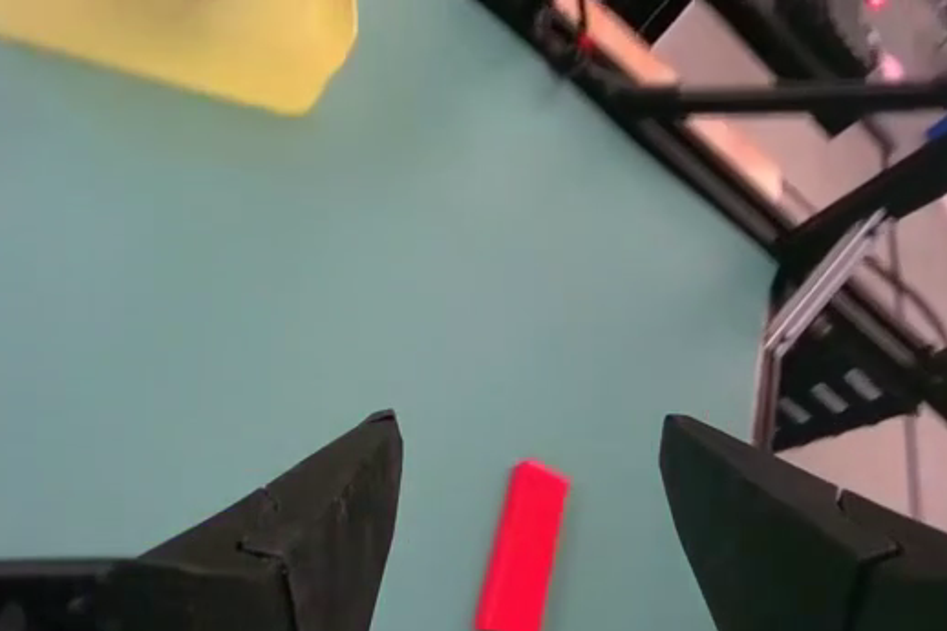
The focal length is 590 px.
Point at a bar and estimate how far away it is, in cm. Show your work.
Location: (520, 547)
Endpoints: (492, 547), (555, 559)
Size in the image = sqrt((555 - 492)^2 + (559 - 547)^2) = 64 px
Actual size ≈ 3.4 cm
Depth = focal length * actual size / size in the image = 590 * 3.4 / 64 = 31.3 cm
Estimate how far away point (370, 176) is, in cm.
37.5
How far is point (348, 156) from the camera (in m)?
0.372
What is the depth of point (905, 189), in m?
0.479
